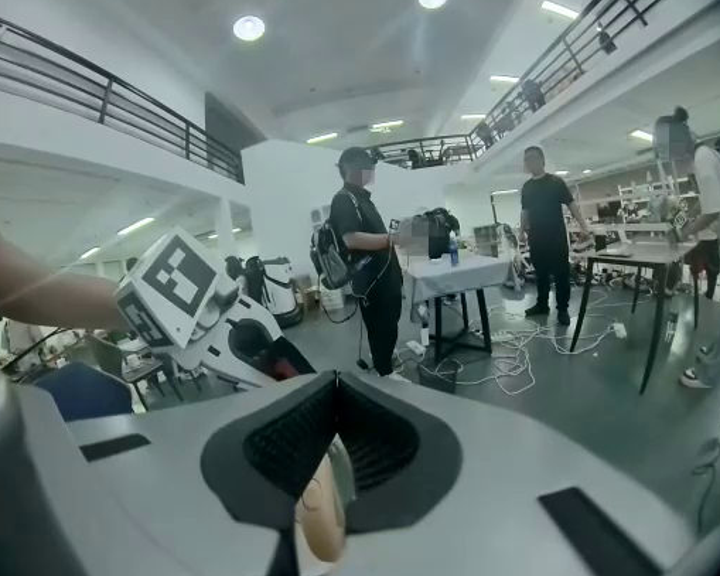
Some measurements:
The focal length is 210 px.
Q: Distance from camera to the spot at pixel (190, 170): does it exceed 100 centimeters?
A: yep
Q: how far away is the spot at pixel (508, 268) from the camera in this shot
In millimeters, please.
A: 1431
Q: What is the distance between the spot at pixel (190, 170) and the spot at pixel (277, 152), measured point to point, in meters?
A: 1.918
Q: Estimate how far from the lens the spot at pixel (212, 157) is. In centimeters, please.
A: 327.5
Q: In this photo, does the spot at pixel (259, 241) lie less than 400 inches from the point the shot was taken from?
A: yep
